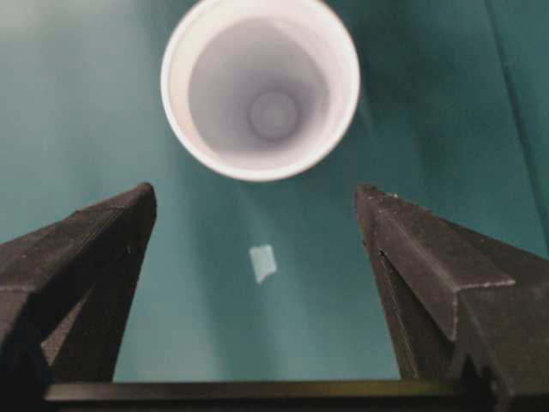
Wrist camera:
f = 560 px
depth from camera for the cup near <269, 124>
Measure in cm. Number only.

28.9

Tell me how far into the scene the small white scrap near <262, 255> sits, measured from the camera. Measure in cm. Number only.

30.6

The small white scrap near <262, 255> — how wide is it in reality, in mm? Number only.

13

